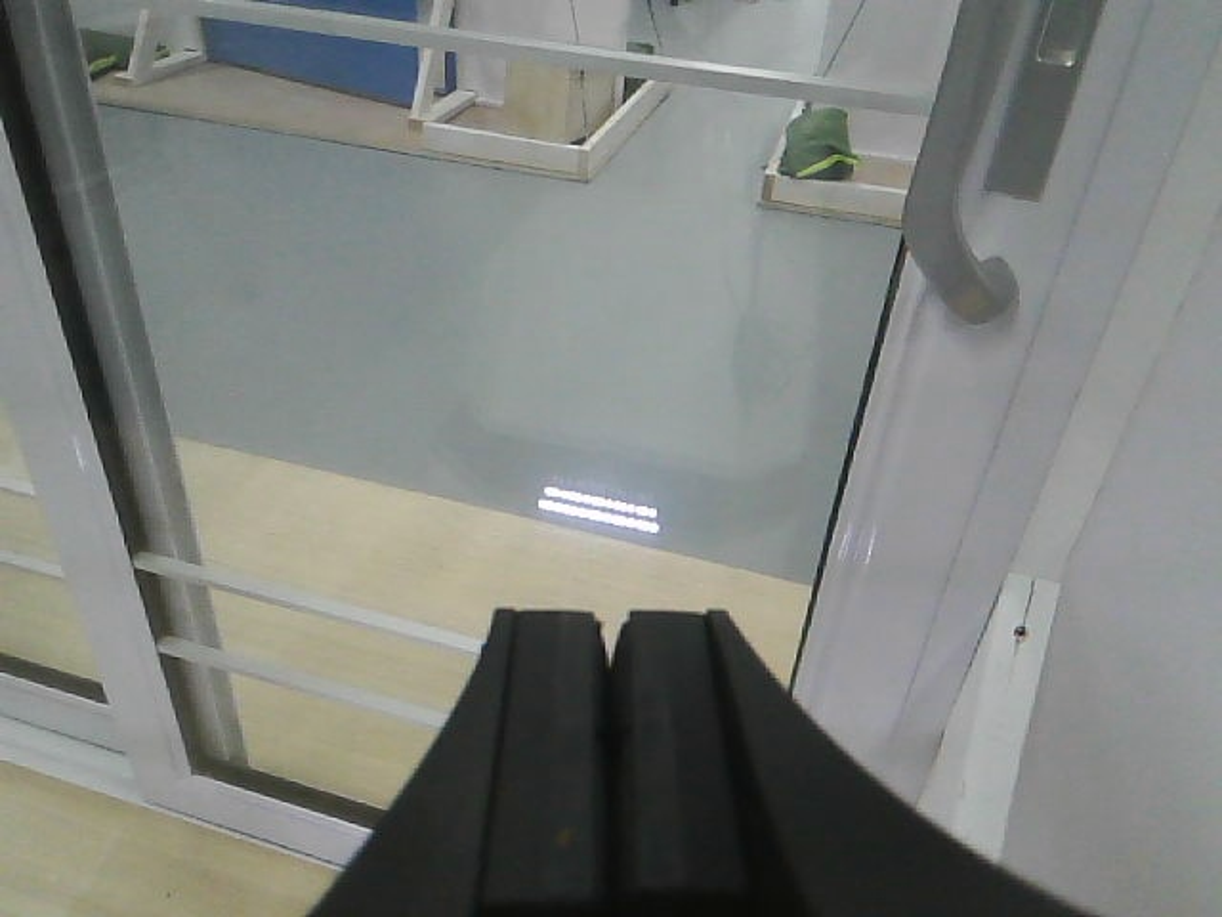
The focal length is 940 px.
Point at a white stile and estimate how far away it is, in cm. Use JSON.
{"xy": [898, 518], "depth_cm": 58.6}
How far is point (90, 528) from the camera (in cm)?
83.4
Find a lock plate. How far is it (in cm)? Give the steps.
Position in the image: (1041, 98)
Opposite edges: (1014, 86), (1070, 103)
Size in the image = √((1070 - 1014)² + (103 - 86)²) = 59 px
Real size ≈ 2.7 cm
Depth = focal length × real size / size in the image = 940 × 2.7 / 59 = 43.0 cm
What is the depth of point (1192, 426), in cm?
51.4
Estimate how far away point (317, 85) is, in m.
0.558
